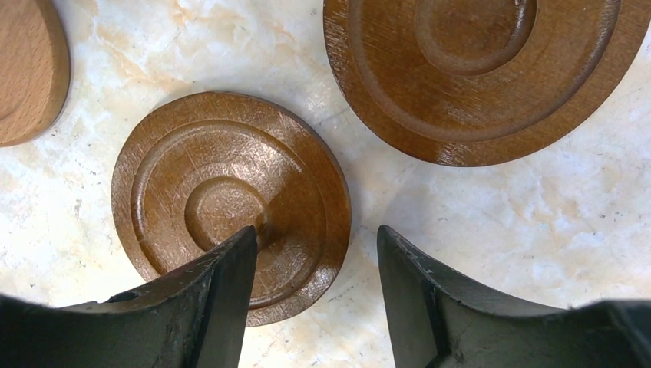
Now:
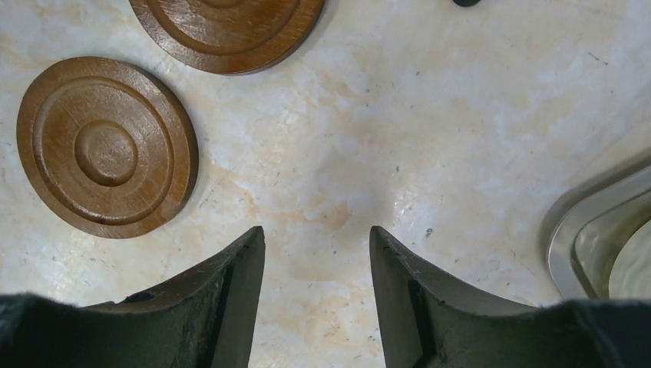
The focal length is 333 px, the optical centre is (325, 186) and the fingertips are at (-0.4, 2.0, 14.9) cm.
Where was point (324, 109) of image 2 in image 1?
[535, 225]
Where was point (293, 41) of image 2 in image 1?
[544, 143]
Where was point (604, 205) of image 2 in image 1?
out of view
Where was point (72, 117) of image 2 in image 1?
[193, 166]
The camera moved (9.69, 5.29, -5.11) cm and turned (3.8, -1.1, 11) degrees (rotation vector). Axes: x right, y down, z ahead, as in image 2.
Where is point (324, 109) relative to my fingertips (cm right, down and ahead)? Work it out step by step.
In image 1: (535, 225)
Lens distortion: small
Corrected for the turn = (535, 225) rotated by (-3.8, 1.1, -11) degrees = (551, 206)
Disparity in x = 551 - 324 = 227 px
Pixels from centre = 551 - 325 = 226 px
Depth = (focal length * move right - pixels from centre * move ahead) / disparity = (333 * 9.69 - 226 * (-5.11)) / 227 = (3226.77 - (-1154.86)) / 227 = 4381.63 / 227 = 19.3 cm
Right of the camera = (x - centre x) * depth / focal length = (324 - 325) * 19.3 / 333 = -0.1 cm
Down from the camera = (y - centre y) * depth / focal length = (109 - 186) * 19.3 / 333 = -4.5 cm
From the fingertips = (right, down, depth) - fingertips = (-0.1, -4.5, 19.3) - (-0.4, 2.0, 14.9) = (0.3, -6.5, 4.4) cm
Between the fingers? no
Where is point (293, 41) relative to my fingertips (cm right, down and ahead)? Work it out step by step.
In image 1: (544, 143)
Lens distortion: small
Corrected for the turn = (544, 143) rotated by (-3.8, 1.1, -11) degrees = (541, 123)
Disparity in x = 541 - 293 = 248 px
Pixels from centre = 541 - 325 = 216 px
Depth = (focal length * move right - pixels from centre * move ahead) / disparity = (333 * 9.69 - 216 * (-5.11)) / 248 = (3226.77 - (-1103.76)) / 248 = 4330.53 / 248 = 17.5 cm
Right of the camera = (x - centre x) * depth / focal length = (293 - 325) * 17.5 / 333 = -1.7 cm
Down from the camera = (y - centre y) * depth / focal length = (41 - 186) * 17.5 / 333 = -7.6 cm
From the fingertips = (right, down, depth) - fingertips = (-1.7, -7.6, 17.5) - (-0.4, 2.0, 14.9) = (-1.3, -9.6, 2.6) cm
Between the fingers? no
